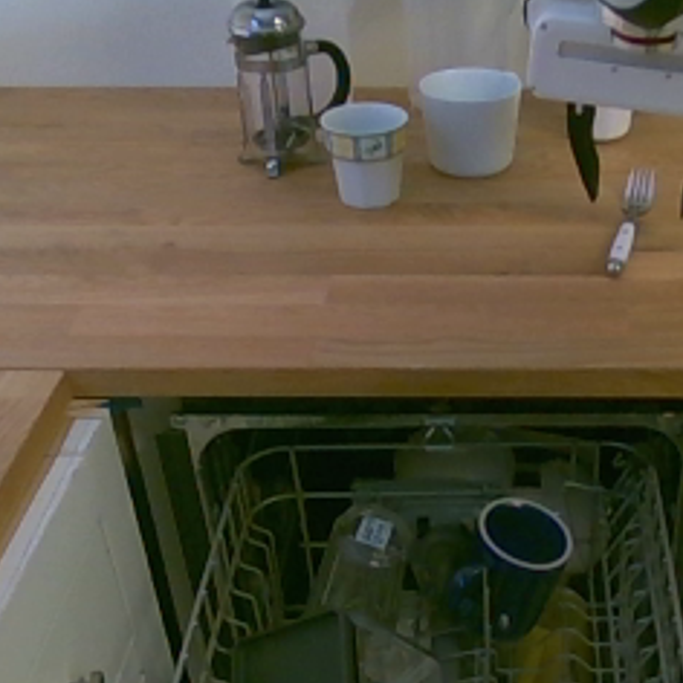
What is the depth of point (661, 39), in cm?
90.6
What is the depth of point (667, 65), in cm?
92.8
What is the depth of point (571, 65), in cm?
95.8
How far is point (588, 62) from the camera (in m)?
0.950
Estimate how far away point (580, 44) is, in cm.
94.5
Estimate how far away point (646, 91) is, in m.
0.947
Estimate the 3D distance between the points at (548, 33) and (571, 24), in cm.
2.2
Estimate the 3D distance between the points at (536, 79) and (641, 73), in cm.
9.3
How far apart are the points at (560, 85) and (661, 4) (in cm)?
23.5
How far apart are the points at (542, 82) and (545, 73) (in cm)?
0.8
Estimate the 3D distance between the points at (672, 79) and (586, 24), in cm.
8.3
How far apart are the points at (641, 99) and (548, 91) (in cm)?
8.2
